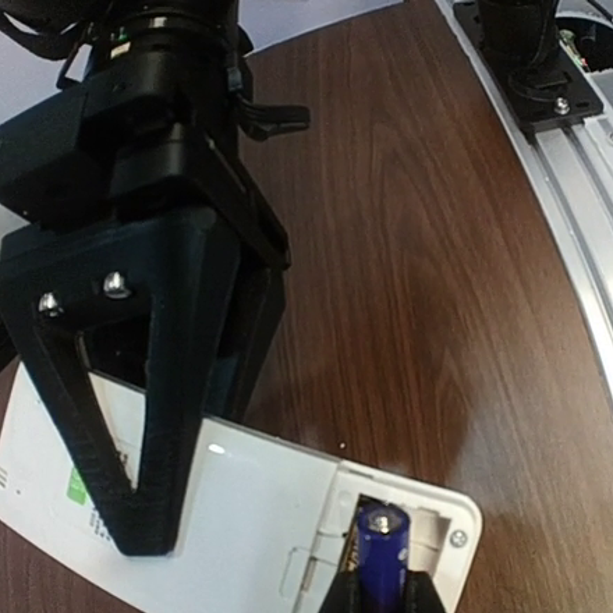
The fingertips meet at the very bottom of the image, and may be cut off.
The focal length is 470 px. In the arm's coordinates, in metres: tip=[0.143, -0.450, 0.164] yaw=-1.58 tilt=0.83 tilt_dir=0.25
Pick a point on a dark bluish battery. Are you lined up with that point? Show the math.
Dark bluish battery: at (385, 525)
Where the gripper would land if it went straight down: (381, 591)
Offset right in the image ≈ 0.006 m
Offset up in the image ≈ 0.015 m
Image right, in the arm's axes = (cos(yaw), sin(yaw)) = (cos(-1.58), sin(-1.58)) = (-0.009, -1.000)
Image up, in the arm's axes = (-sin(yaw), cos(yaw)) = (1.000, -0.009)
Move = offset right * image right + offset up * image up = 0.006 * (-0.009, -1.000) + 0.015 * (1.000, -0.009) = (0.015, -0.006) m
New position = tip + move = (0.143, -0.450) + (0.015, -0.006) = (0.158, -0.456) m
Distance to move = sqrt(0.015^2 + (-0.006)^2) = 0.016 m
Lined up (within 0.02 m)? 0.016 < 0.02, so yes
